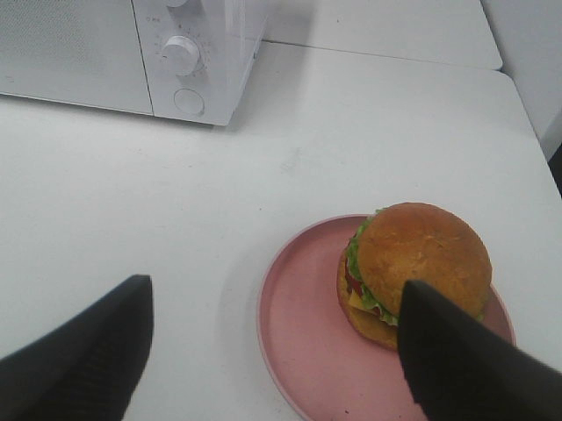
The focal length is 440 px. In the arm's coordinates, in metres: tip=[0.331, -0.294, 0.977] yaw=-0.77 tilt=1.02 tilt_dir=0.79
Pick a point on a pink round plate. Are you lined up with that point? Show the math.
Pink round plate: at (303, 325)
Where the gripper would land, going straight down: below the image
Error right in the image ≈ 0.030 m
Error up in the image ≈ 0.087 m
Image right, in the arm's axes = (cos(yaw), sin(yaw)) = (cos(-0.77), sin(-0.77)) = (0.718, -0.696)
Image up, in the arm's axes = (-sin(yaw), cos(yaw)) = (0.696, 0.718)
Move = error right × image right + error up × image up = 0.030 × (0.718, -0.696) + 0.087 × (0.696, 0.718) = (0.082, 0.042) m
New position = tip + move = (0.331, -0.294) + (0.082, 0.042) = (0.413, -0.252) m
Length of the move = √(0.082² + 0.042²) = 0.092 m
Lined up (within 0.02 m)? 0.092 ≥ 0.02, so no
